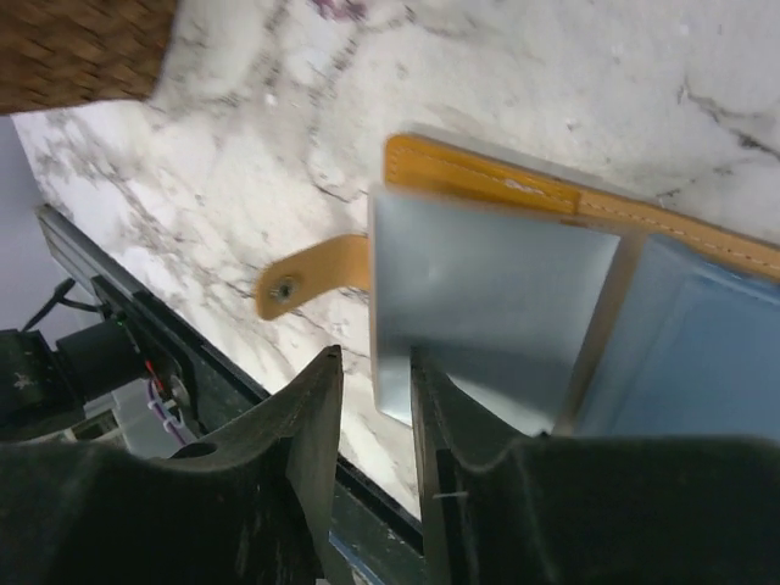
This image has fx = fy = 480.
Tell me whether the jaws would still fall short of the woven tray at column 68, row 51 once pushed 5 centimeters along their axis.
Yes.
How far to the left or right of where the gripper is pointing is the woven tray at column 68, row 51, in cm?
left 12.3
